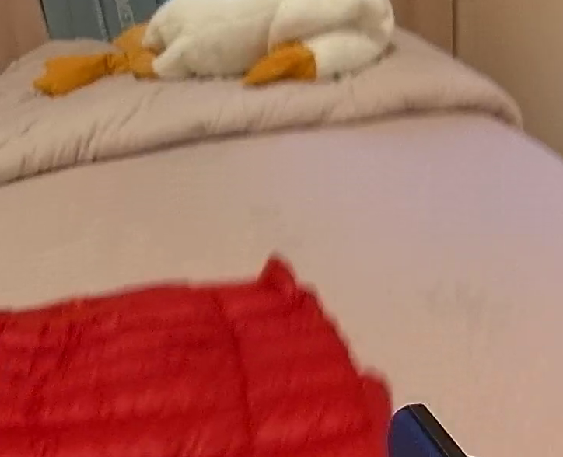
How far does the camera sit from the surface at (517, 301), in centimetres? 37.6 cm
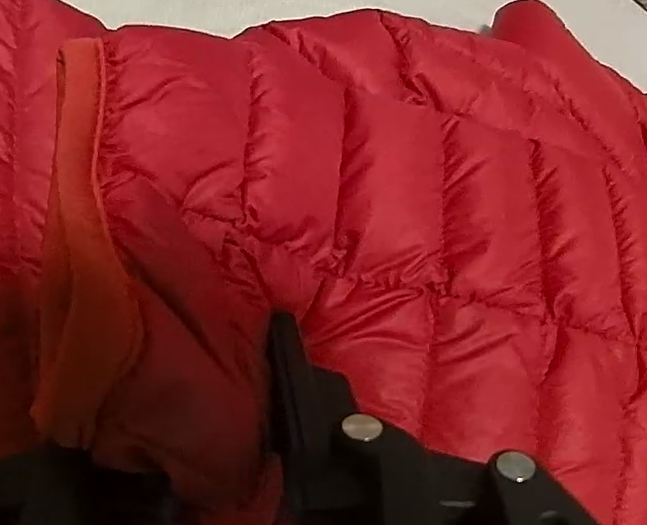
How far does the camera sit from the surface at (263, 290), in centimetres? 11.5 cm
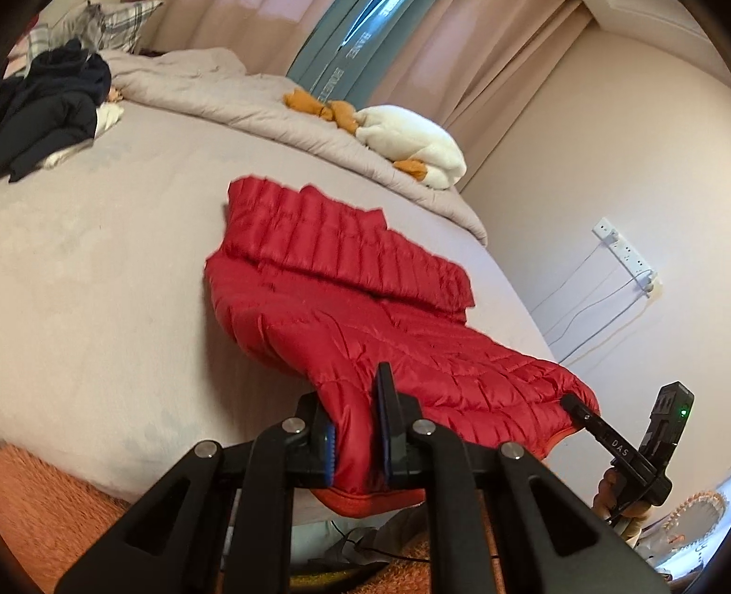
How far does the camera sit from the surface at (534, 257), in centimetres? 115.0 cm
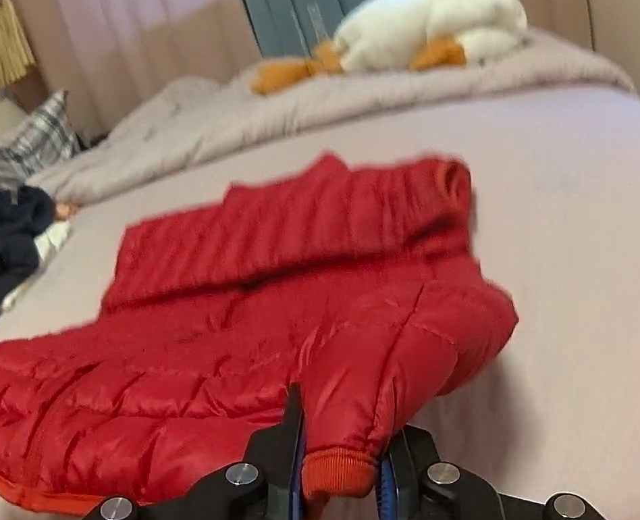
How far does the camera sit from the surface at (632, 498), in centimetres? 14.1 cm
